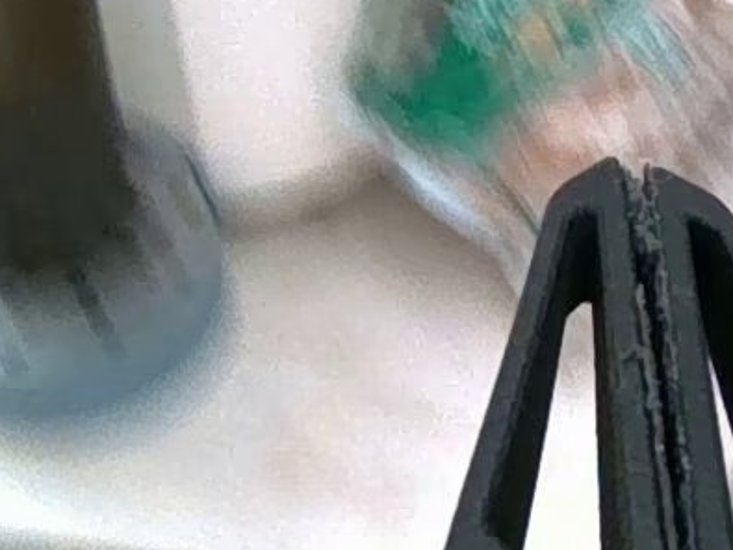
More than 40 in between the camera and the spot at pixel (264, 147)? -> No.
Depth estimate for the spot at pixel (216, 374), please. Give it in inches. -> 18.4 in.
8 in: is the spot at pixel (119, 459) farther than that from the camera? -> Yes.
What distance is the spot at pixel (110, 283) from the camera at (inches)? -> 17.2 in.
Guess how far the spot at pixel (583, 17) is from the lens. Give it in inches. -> 18.6 in.
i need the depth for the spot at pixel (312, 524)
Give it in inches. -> 16.6 in.
